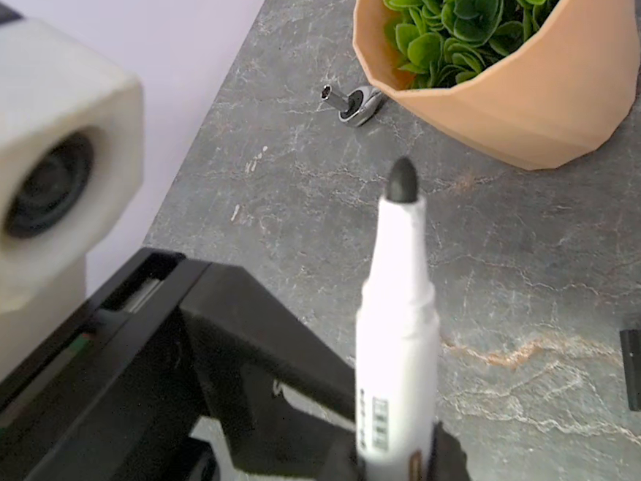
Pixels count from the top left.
Judging by depth only, is pixel (180, 80) nearer to the viewer than pixel (60, 122)? Answer: no
Give me the direct distance from pixel (180, 80) to pixel (207, 469). In inches, please. Tell me briefly. Answer: Somewhere around 22.1 in.
What's the range from the camera to pixel (496, 430) (inches)? Tell me briefly. Answer: Maybe 10.8 in.
